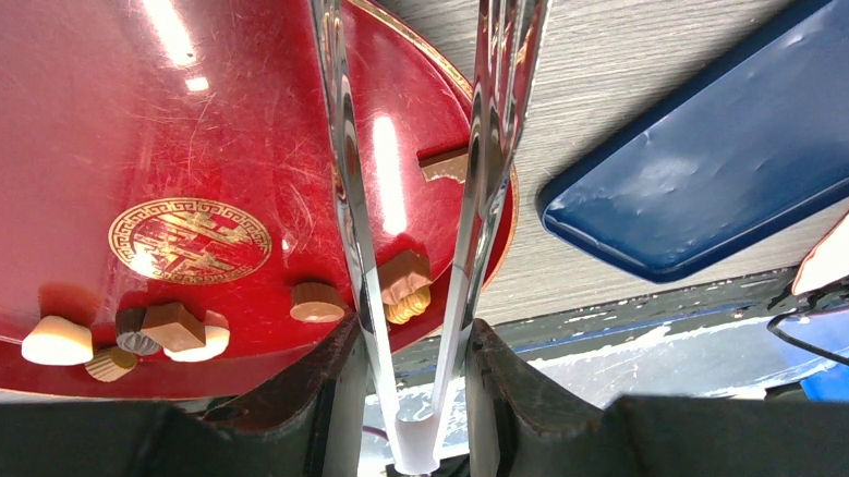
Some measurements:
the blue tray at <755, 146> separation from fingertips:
21.8cm
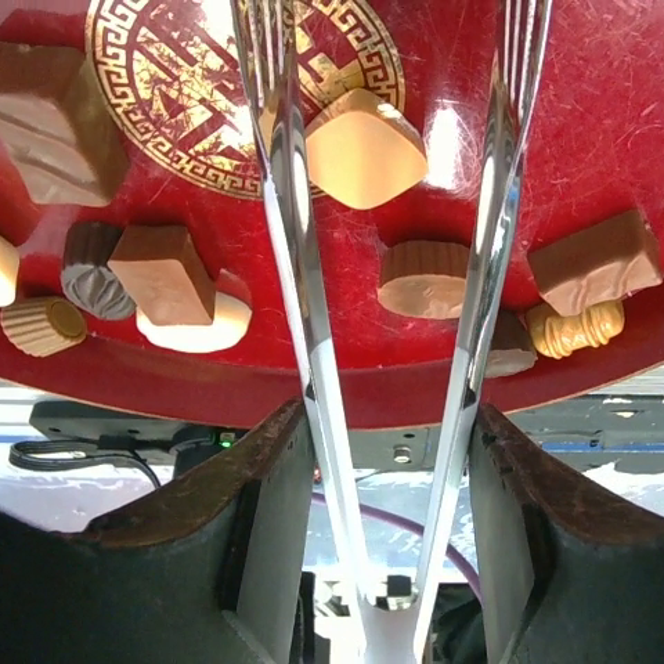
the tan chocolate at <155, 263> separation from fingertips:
7.8cm
